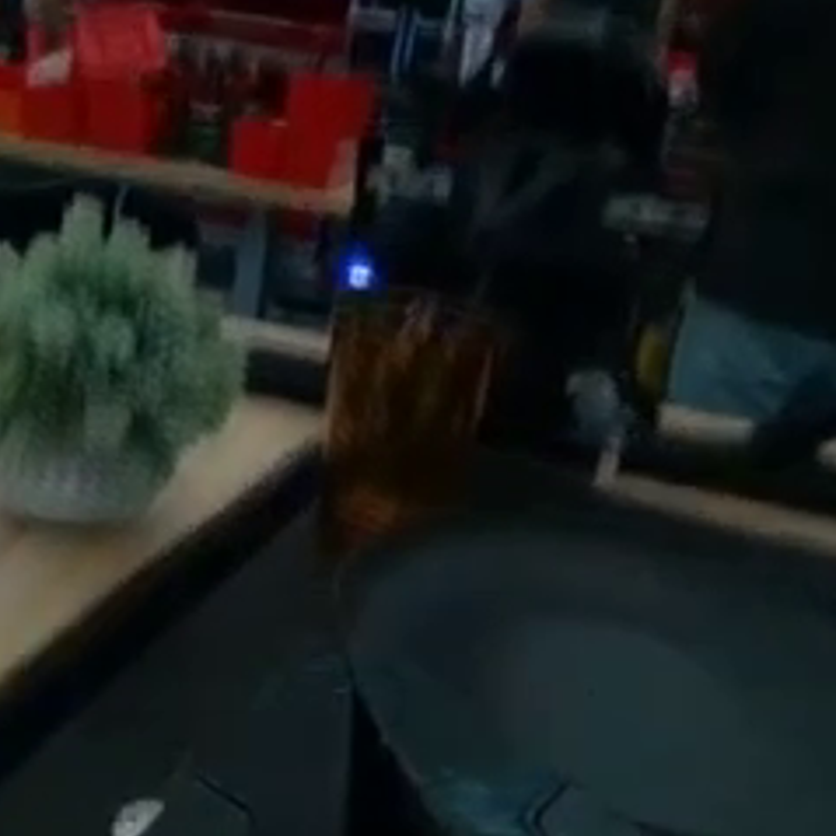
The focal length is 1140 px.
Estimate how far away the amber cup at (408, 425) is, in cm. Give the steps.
Real size ≈ 7.8 cm
Edge pixels: (326, 421), (476, 430)
Size in pixels = √((476 − 326)² + (430 − 421)²) = 150 px
Distance from the camera = focal length × real size / size in pixels = 1140 × 7.8 / 150 = 59.3 cm
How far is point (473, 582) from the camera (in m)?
0.517
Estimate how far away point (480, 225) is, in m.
0.513
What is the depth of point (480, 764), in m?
0.078
